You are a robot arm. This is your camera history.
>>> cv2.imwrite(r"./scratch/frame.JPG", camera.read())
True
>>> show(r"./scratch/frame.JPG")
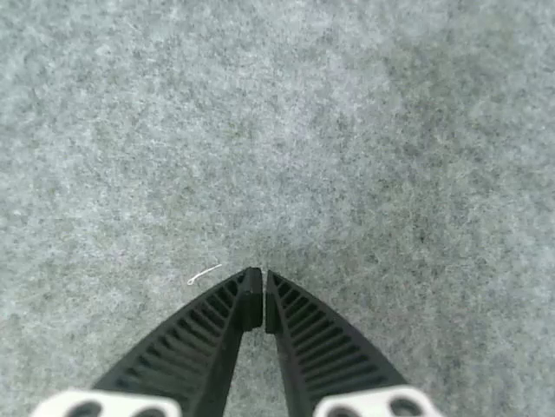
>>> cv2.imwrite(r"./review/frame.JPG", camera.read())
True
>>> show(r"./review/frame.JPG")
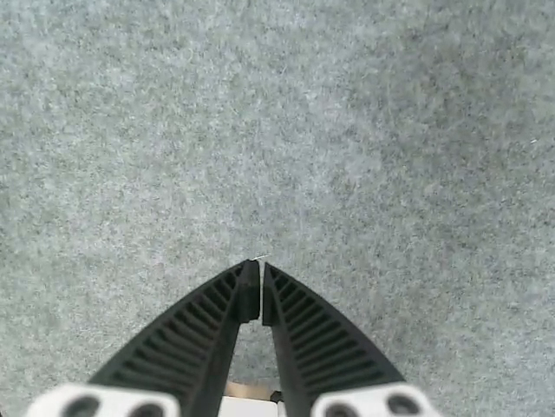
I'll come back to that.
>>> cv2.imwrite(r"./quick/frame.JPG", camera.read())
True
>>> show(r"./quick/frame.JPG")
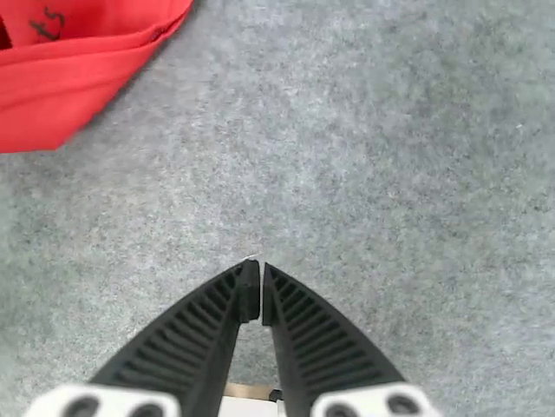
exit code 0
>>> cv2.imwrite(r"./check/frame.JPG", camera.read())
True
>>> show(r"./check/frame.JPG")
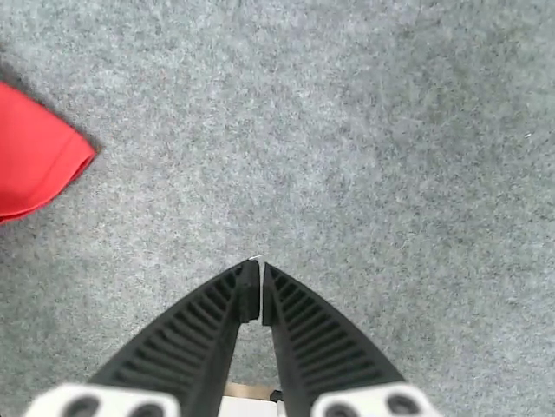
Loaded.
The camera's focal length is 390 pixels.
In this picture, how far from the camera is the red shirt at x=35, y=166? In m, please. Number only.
0.235
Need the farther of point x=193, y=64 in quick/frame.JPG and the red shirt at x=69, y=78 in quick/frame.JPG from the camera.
point x=193, y=64 in quick/frame.JPG
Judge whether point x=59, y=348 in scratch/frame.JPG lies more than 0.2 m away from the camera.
no
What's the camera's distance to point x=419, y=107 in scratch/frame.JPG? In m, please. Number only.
0.144
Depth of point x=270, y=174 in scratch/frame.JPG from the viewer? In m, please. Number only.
0.139
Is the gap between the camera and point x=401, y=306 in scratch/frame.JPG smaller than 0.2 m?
yes
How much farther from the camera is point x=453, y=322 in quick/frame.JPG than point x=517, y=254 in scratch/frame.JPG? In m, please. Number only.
0.123
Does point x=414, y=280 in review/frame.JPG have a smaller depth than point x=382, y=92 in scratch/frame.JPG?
no
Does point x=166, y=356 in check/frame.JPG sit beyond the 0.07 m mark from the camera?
yes
